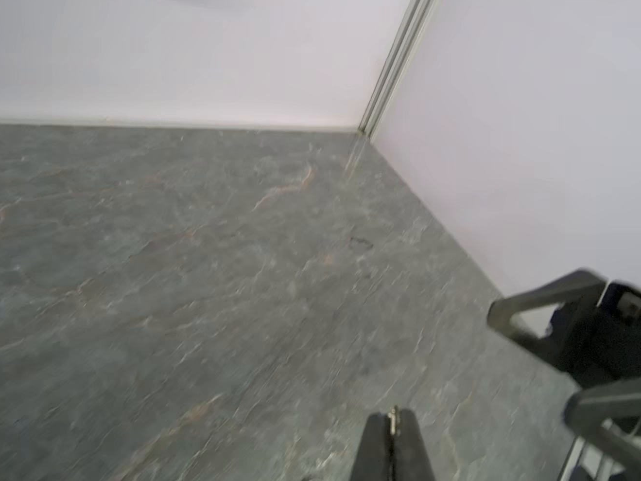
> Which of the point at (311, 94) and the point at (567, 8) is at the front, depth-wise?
Measured from the camera, the closer of the point at (311, 94) and the point at (567, 8) is the point at (567, 8).
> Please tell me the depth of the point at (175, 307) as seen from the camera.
The point at (175, 307) sits 385 millimeters from the camera.
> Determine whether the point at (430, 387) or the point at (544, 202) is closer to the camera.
Of the point at (430, 387) and the point at (544, 202), nearest the camera position is the point at (430, 387).
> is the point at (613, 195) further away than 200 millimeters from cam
Yes
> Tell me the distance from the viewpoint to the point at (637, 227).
Measured from the camera, the point at (637, 227) is 443 millimeters away.
